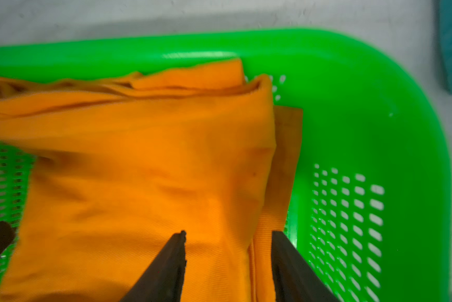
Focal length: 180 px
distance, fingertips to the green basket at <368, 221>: 3.5 inches
